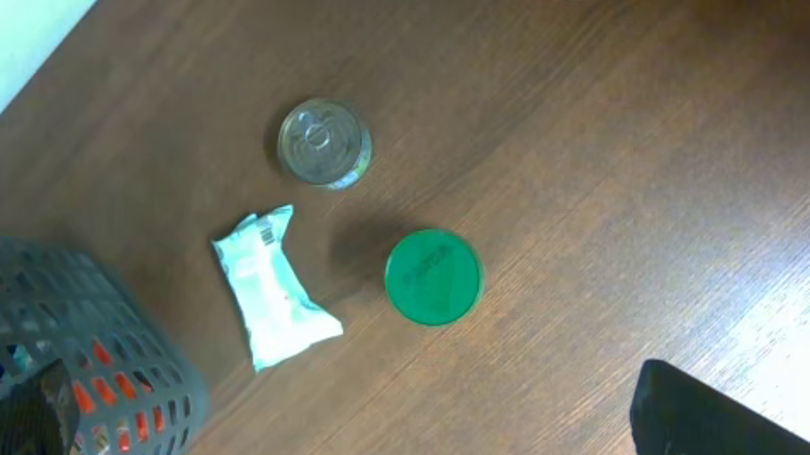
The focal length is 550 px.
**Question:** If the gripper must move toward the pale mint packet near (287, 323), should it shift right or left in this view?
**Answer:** left

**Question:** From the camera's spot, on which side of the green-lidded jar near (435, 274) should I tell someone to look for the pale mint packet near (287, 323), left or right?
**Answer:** left

